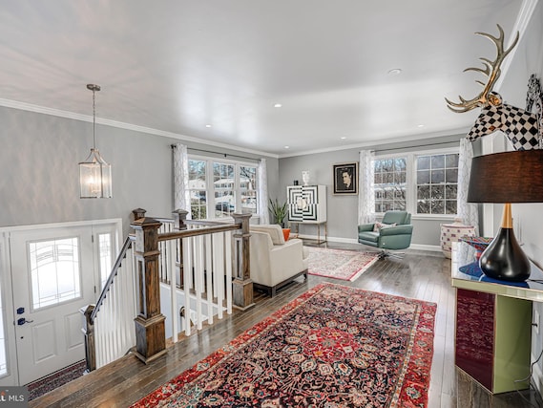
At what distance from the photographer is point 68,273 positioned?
368cm

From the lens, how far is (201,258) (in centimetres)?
263

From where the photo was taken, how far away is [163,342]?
2.14 metres

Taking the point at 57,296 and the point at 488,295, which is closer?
the point at 488,295

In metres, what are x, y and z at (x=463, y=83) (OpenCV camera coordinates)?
(2.23, -1.40, 3.01)

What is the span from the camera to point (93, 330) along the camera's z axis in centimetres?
303

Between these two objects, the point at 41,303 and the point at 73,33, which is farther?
the point at 41,303

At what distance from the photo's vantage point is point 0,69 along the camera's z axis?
2.39 meters

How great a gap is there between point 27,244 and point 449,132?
7.56m

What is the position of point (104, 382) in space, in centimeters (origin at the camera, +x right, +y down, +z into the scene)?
(-118, 126, 178)

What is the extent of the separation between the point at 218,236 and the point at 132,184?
2597 mm

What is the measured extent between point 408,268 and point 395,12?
3.88 metres

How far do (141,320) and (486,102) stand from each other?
3.06 metres

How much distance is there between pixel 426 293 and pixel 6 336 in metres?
5.30

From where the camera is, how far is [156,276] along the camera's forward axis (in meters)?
2.10

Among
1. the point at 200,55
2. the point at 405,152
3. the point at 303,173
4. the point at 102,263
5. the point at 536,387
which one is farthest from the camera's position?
the point at 303,173

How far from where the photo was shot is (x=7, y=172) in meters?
3.16

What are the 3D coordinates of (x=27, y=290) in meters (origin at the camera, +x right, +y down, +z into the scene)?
(-3.22, 1.14, 3.29)

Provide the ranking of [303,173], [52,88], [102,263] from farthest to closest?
[303,173] > [102,263] > [52,88]

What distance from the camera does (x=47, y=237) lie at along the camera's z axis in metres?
3.50

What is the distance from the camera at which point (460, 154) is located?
5222 mm

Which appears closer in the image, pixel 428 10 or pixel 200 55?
pixel 428 10

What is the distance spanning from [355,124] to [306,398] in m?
4.30
